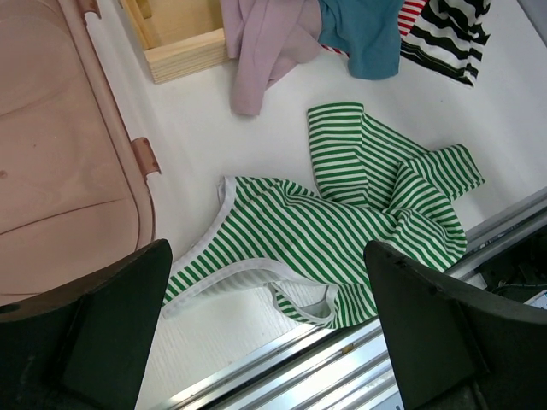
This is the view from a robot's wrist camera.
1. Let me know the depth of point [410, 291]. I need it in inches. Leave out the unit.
4.1
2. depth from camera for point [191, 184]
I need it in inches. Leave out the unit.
16.7
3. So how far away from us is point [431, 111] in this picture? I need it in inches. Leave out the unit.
19.7
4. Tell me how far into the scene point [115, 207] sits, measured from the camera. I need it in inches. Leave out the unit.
15.8
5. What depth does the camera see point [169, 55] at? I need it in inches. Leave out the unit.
15.9
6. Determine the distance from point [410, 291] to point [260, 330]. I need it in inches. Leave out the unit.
12.8
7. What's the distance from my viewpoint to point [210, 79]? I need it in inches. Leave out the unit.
18.0
